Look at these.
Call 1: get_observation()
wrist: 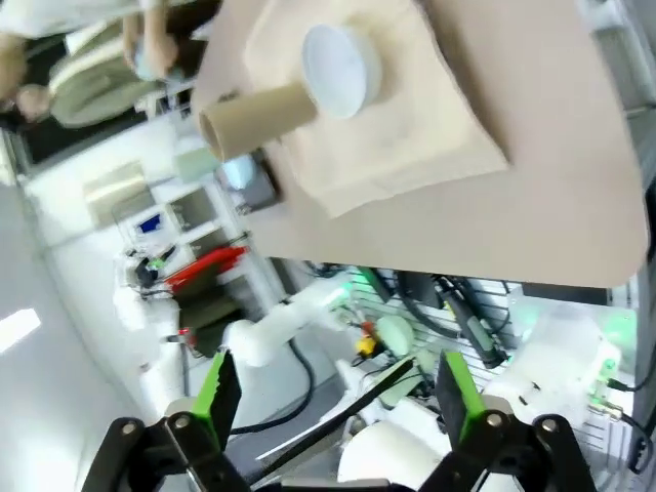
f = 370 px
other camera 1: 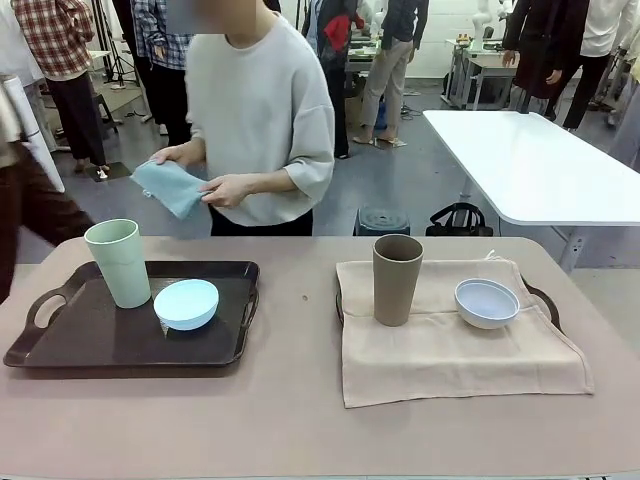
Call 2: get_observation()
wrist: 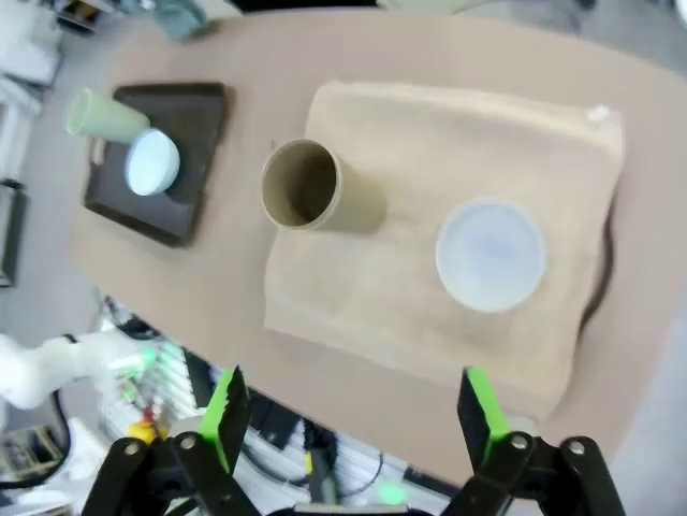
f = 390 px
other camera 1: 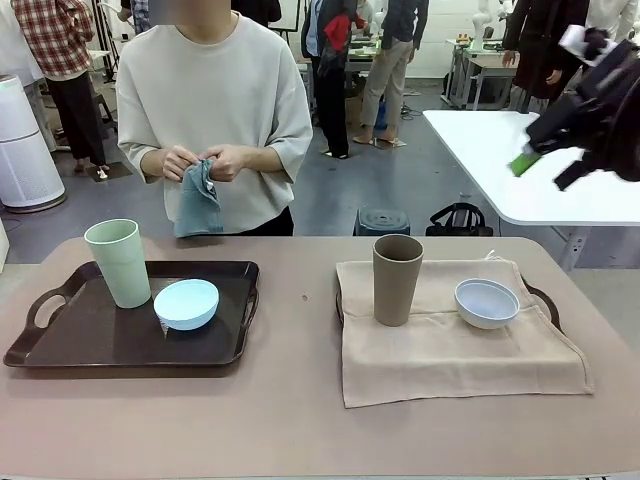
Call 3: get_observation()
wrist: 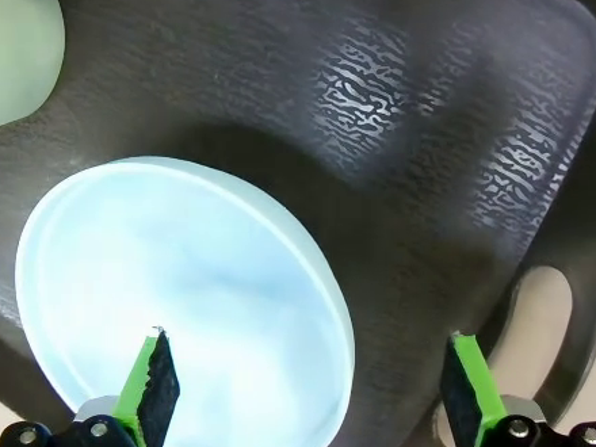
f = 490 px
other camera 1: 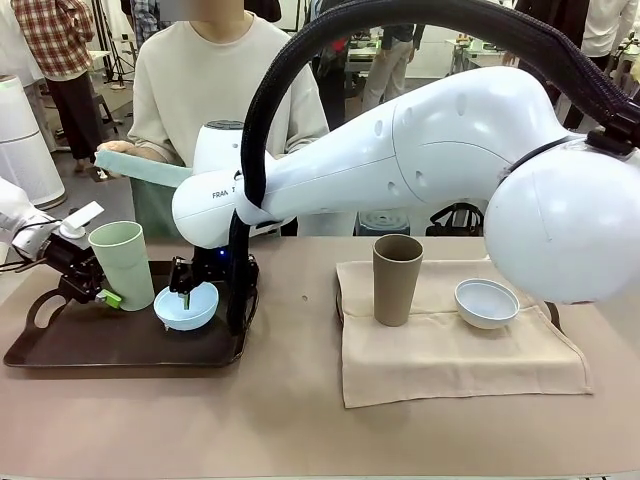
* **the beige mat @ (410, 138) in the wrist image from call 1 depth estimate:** 0.40 m.
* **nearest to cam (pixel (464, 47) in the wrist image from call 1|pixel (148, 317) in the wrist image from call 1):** Pixel (464, 47) in the wrist image from call 1.
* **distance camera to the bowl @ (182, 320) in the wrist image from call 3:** 0.14 m.
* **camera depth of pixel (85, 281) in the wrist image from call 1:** 3.91 m.
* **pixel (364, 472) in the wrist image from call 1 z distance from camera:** 0.39 m.
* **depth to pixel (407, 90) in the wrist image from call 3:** 0.15 m.
